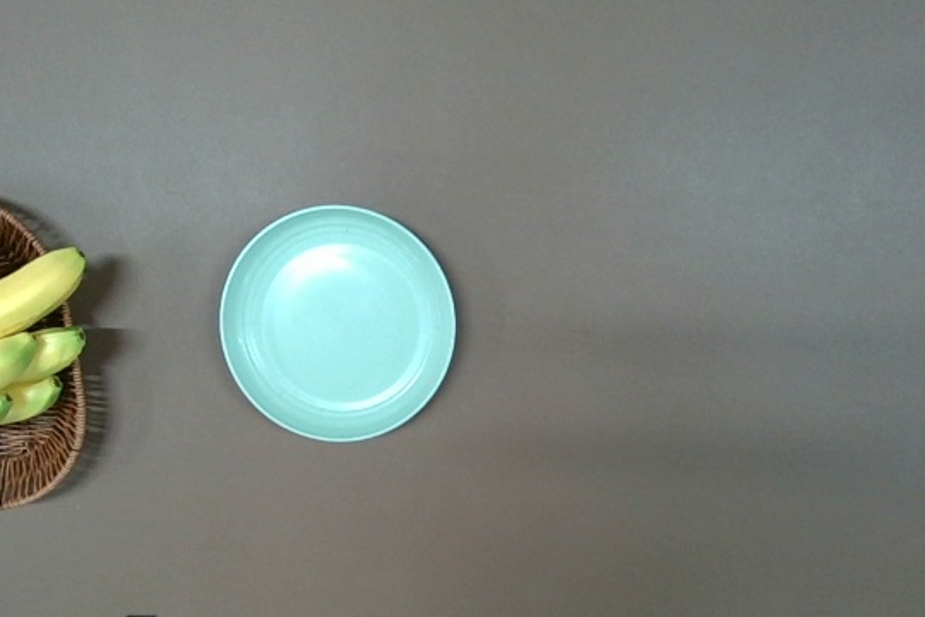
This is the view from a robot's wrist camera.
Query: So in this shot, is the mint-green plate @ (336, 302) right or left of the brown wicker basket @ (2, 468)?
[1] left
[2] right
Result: [2] right
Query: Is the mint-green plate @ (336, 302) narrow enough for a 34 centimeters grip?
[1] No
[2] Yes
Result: [2] Yes
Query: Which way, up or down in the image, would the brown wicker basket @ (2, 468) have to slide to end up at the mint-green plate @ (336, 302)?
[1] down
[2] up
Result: [2] up
